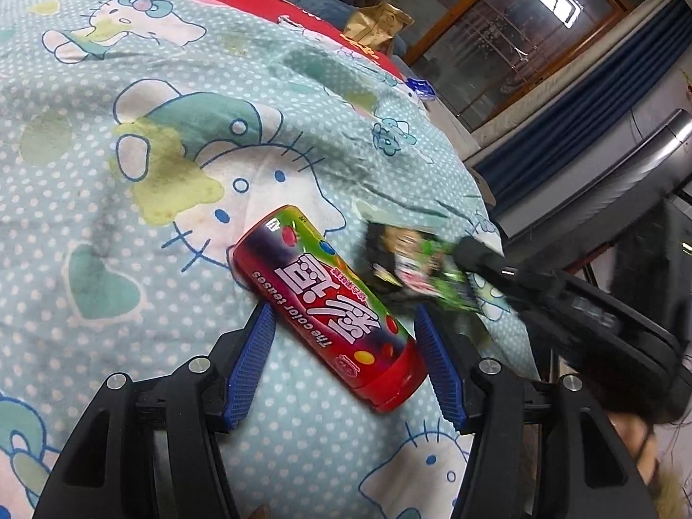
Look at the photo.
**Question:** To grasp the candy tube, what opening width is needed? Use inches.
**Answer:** 1.3

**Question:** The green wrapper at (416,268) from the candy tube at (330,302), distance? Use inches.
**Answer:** 2.1

